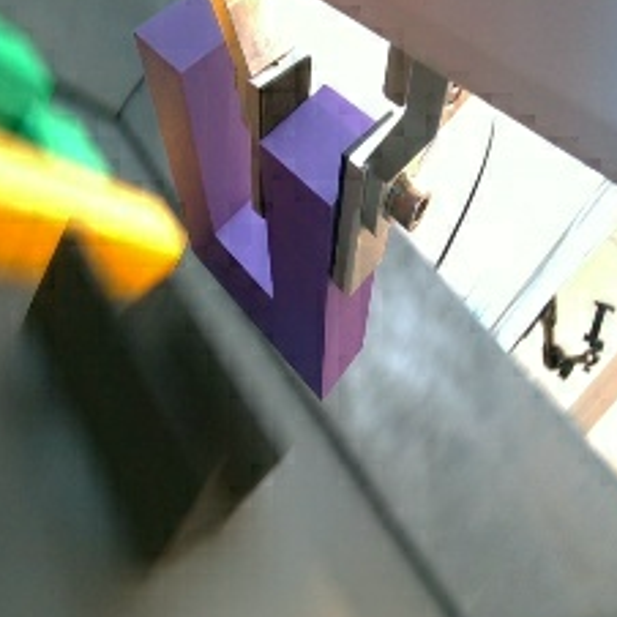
Seen from the camera, pixel column 449, row 25 lies at a depth of 7.3 centimetres.
Relative to the camera, pixel column 492, row 159 sits at a depth of 55.1 centimetres.
The additional distance from the camera to pixel column 585, row 555, beyond pixel column 225, row 599, is 18.2 centimetres.
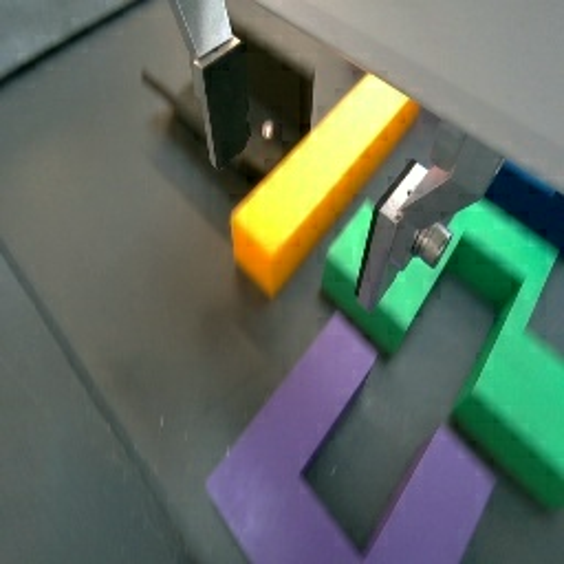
Seen from the camera, pixel column 529, row 428 lies at a depth of 17.5 centimetres.
Relative to the camera, pixel column 20, row 296 sits at a depth of 23.3 centimetres.
The additional distance from the camera to pixel column 305, row 349, beyond pixel column 426, row 523, is 6.8 centimetres.
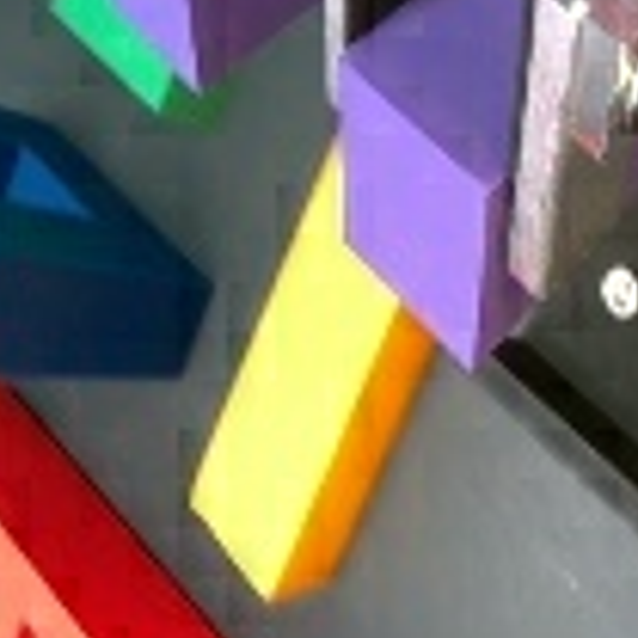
Seen from the camera, pixel column 303, row 334 lies at a depth of 28.8 centimetres.
Relative to the camera, pixel column 82, row 542 sits at a depth of 34.5 centimetres.
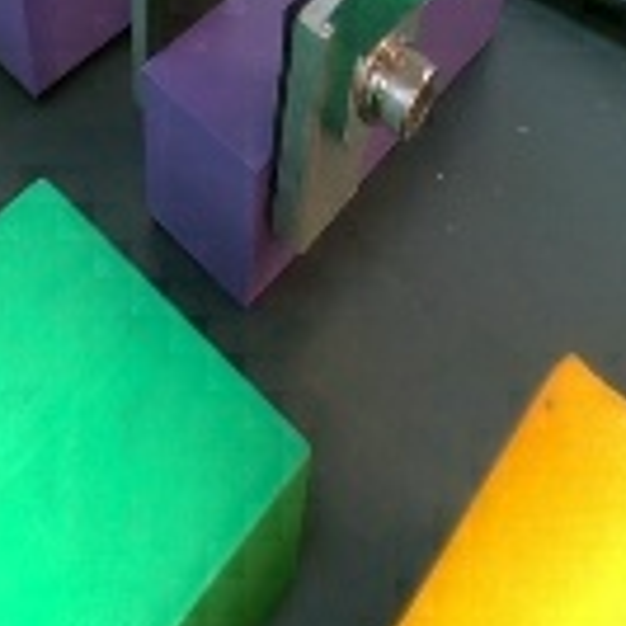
Seen from the camera, pixel column 383, row 345 lies at a depth of 15.0 centimetres.
Relative to the camera, pixel column 430, row 294 sits at a depth of 15.8 centimetres.
